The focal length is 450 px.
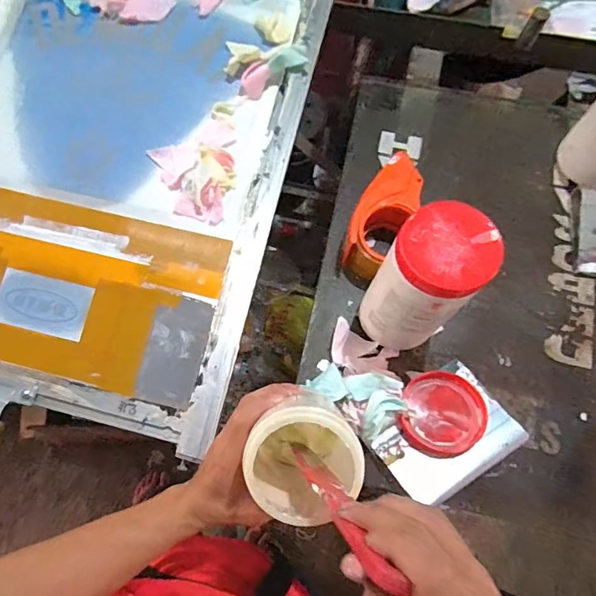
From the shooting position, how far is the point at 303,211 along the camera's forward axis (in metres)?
1.70

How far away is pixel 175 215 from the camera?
62.2 cm

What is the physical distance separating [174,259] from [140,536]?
0.35 m

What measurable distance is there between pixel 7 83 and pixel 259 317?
2.898 feet

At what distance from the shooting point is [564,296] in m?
0.65

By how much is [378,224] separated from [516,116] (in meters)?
0.33

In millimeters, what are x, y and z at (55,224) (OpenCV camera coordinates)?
(-340, -98, 609)

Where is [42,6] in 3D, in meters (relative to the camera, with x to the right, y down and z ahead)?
(-0.388, -0.425, 0.702)

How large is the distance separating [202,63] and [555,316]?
59.3 centimetres

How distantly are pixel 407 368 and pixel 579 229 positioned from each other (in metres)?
0.29

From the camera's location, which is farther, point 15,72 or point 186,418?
point 15,72

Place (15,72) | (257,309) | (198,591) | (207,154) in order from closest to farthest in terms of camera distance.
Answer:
(198,591) < (207,154) < (15,72) < (257,309)

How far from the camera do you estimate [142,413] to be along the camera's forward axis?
504 millimetres

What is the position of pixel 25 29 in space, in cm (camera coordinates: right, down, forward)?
(-41.1, -39.1, 69.2)

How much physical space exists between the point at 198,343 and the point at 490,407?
1.173ft

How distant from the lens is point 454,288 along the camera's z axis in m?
0.46

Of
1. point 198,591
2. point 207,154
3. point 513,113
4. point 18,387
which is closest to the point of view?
point 198,591

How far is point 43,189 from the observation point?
2.045ft

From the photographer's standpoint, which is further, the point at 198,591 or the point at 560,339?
the point at 560,339

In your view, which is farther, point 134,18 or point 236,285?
point 134,18

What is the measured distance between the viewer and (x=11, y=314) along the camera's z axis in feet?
1.82

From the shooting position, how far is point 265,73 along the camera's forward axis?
0.68 meters

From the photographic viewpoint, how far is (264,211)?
0.61 meters
